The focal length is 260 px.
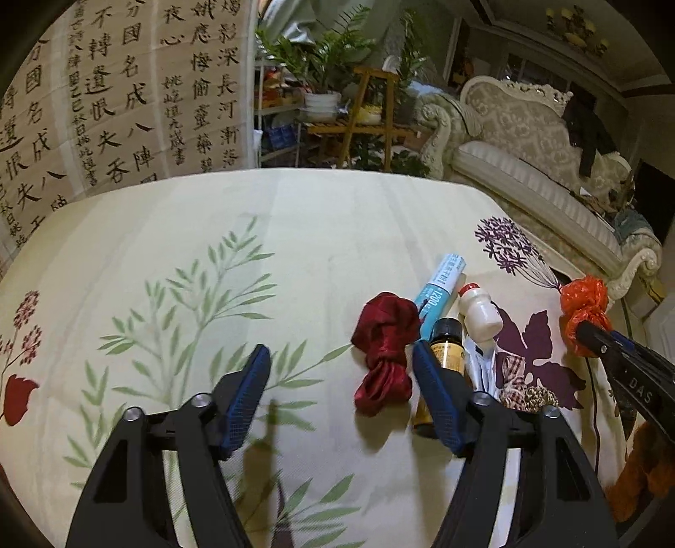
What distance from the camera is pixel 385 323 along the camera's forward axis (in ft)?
0.453

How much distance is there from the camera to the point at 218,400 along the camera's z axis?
77 mm

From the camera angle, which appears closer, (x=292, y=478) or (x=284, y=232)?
(x=292, y=478)

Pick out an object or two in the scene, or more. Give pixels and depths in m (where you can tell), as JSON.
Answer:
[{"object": "blue-white tube", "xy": [441, 287], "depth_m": 0.180}, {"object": "cream floral cloth", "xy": [253, 253], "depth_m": 0.196}, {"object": "calligraphy screen", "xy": [106, 97]}, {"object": "checked ribbon", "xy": [519, 388], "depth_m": 0.124}, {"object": "small white bottle", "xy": [479, 310], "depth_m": 0.155}, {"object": "brown bottle", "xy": [447, 354], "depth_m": 0.129}]

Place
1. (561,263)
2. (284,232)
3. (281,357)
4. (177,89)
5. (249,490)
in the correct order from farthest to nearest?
(561,263) → (177,89) → (284,232) → (281,357) → (249,490)

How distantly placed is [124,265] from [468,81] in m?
2.462

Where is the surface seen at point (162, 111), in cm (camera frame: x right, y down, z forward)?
(-52.1, -50.2, 49.3)

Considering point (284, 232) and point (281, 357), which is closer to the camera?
point (281, 357)

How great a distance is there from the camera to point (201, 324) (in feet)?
0.485

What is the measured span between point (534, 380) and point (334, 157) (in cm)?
125.4

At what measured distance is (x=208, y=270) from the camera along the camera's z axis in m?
0.178

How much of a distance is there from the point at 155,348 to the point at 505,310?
262mm

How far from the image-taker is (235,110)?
68.9 cm

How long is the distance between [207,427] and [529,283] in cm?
28.0

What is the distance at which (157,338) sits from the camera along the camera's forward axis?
13.4 centimetres

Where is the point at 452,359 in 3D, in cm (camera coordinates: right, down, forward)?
(6.1, 4.1, 12.7)

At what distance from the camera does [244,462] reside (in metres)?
0.098

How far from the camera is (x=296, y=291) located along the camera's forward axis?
0.576 feet
